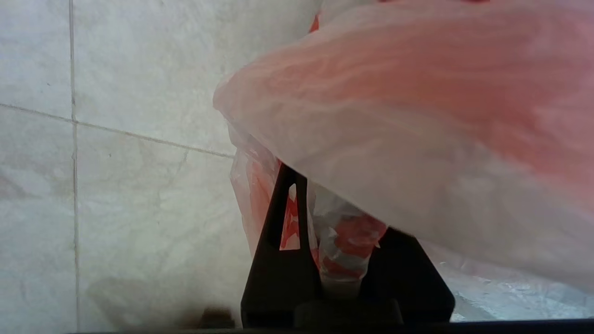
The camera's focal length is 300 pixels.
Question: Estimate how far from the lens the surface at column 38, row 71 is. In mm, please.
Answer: In this image, the depth of the surface at column 38, row 71 is roughly 292 millimetres.

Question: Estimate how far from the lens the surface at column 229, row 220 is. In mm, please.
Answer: In this image, the depth of the surface at column 229, row 220 is roughly 407 millimetres.

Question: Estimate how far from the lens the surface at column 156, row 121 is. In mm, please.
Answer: In this image, the depth of the surface at column 156, row 121 is roughly 326 millimetres.

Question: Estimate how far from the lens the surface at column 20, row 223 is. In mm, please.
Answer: In this image, the depth of the surface at column 20, row 223 is roughly 370 millimetres.

